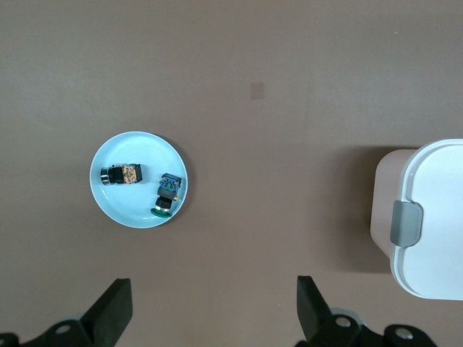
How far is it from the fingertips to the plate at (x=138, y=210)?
about 0.423 metres
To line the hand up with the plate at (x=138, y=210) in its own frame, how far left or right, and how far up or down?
left: 0.177 metres, then down: 0.037 metres
